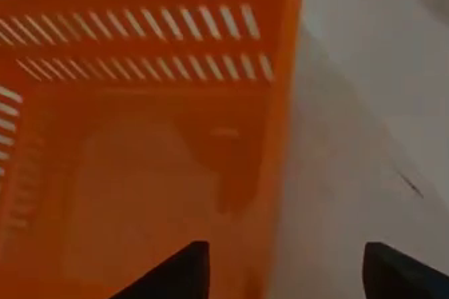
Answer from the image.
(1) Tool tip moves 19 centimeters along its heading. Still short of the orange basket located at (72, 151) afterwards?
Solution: no
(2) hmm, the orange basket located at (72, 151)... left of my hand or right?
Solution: left
